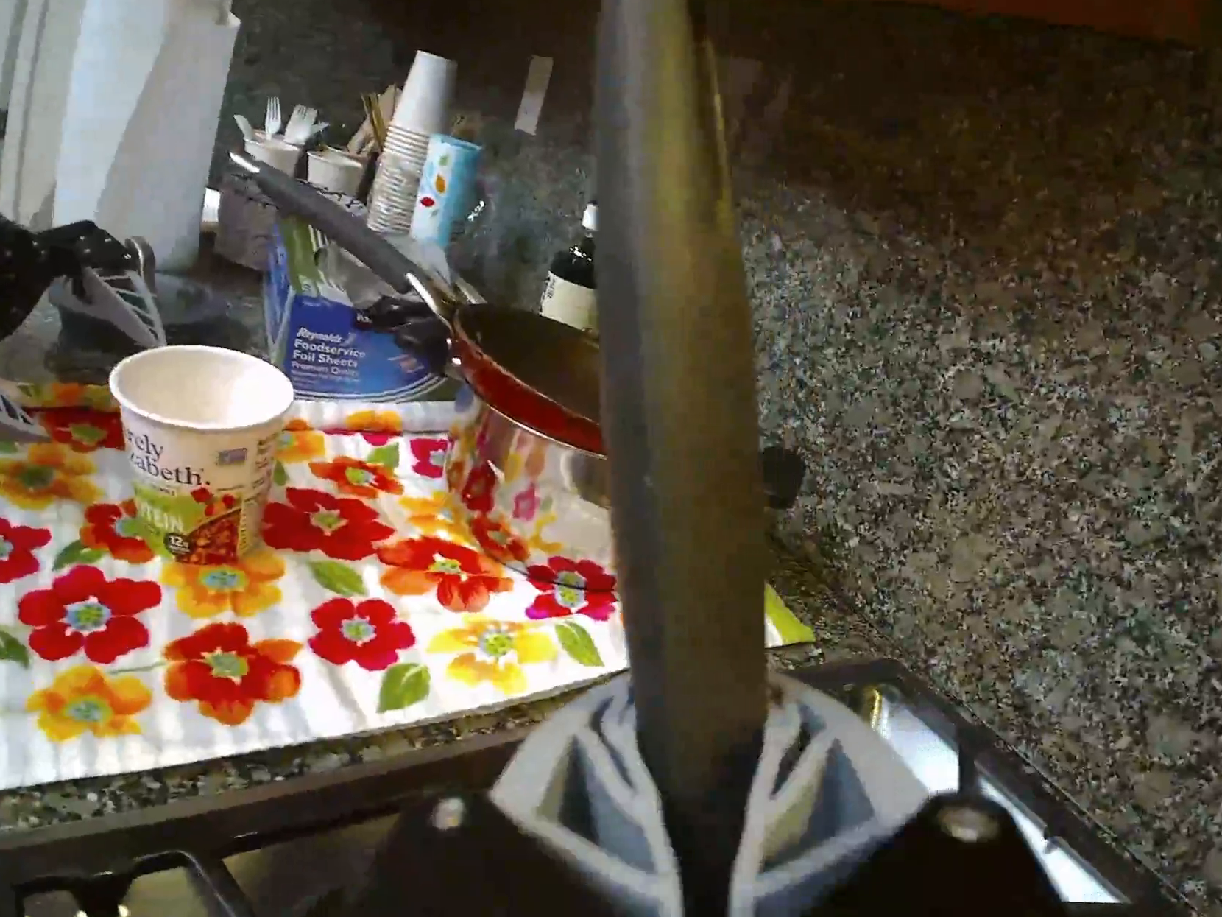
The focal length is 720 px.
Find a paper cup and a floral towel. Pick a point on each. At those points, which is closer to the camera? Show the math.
Paper cup: pixel (216, 470), depth ≈ 33.7 cm
Floral towel: pixel (20, 643), depth ≈ 26.7 cm
Compare the depths: 26.7 < 33.7
Closer: floral towel
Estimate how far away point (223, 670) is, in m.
0.305
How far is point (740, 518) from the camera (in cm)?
8.7
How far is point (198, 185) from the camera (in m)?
0.691
